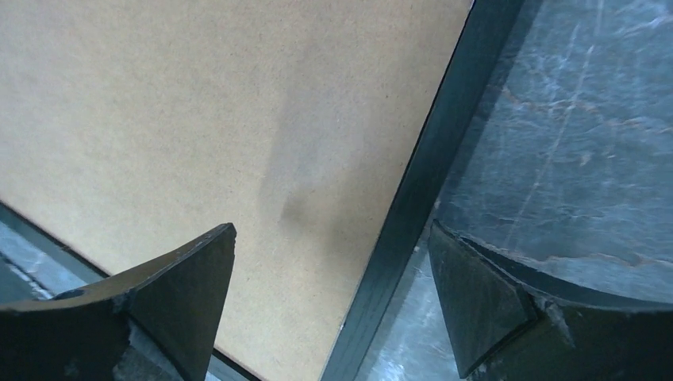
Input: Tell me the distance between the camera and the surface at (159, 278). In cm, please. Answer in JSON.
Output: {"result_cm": 8.6}
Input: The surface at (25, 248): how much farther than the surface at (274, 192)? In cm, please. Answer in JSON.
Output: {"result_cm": 12.2}
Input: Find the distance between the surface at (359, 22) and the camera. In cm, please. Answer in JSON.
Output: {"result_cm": 14.3}
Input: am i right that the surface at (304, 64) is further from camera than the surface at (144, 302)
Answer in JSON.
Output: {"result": true}
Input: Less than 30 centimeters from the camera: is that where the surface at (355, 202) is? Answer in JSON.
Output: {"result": true}
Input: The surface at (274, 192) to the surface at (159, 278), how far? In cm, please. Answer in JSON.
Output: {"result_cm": 9.1}
